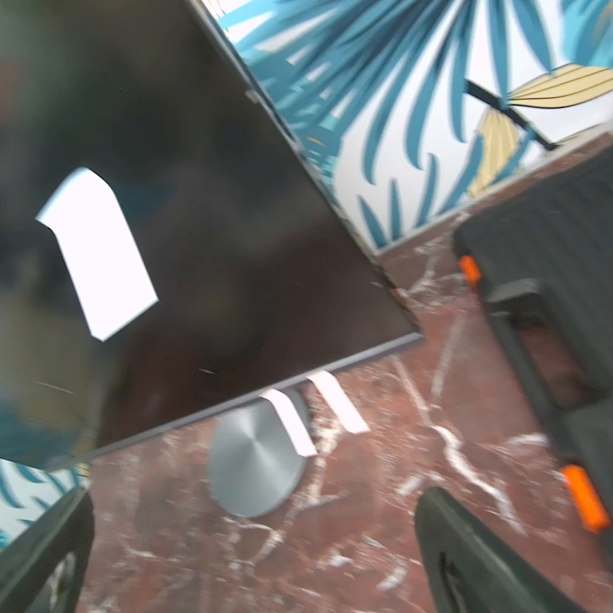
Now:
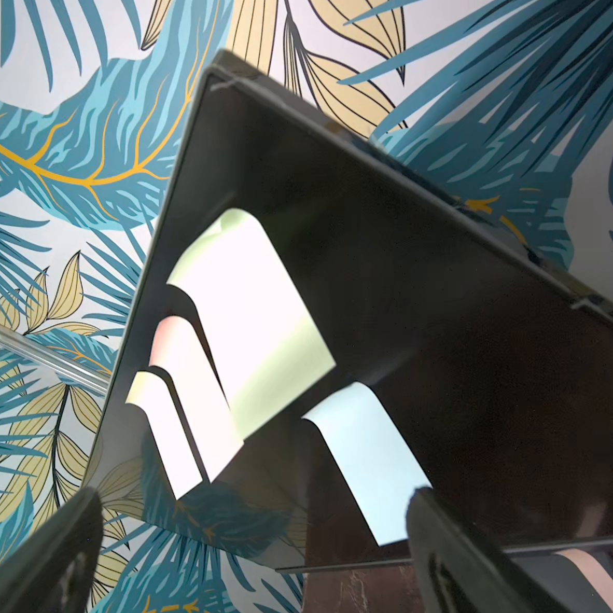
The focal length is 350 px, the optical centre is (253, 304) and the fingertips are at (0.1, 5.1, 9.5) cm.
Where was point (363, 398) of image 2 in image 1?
[94, 188]
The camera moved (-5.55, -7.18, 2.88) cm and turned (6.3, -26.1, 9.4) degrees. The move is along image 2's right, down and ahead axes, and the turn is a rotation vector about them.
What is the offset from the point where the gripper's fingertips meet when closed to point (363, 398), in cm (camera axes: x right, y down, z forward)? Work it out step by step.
Match in image 1: (94, 188)
Lens distortion: small, but non-square pixels can throw off triangulation
Depth by eye ≈ 17.9 cm
Right of the camera ≈ 5.7 cm
Down from the camera ≈ 4.5 cm
Offset = (right, down, depth) − fingertips = (5.7, 4.5, 17.9) − (0.1, 5.1, 9.5) = (5.6, -0.6, 8.4) cm
If I closed now, would that point be between the fingertips? no
